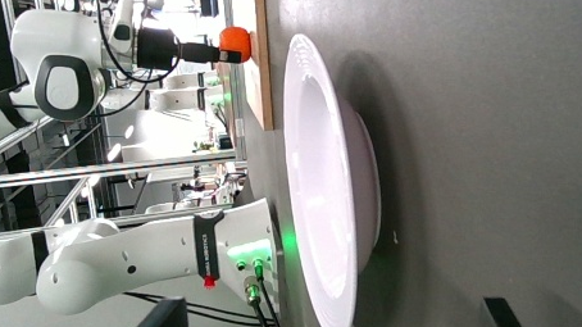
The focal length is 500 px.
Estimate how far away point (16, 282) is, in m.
0.80
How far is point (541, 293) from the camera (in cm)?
16.8
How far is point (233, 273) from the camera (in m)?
0.90
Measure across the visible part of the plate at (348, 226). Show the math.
Physical size ≈ 16.1 cm
Edges: (317, 49), (351, 324)
Apparent size = sqrt((351 - 317)^2 + (324 - 49)^2) = 277 px
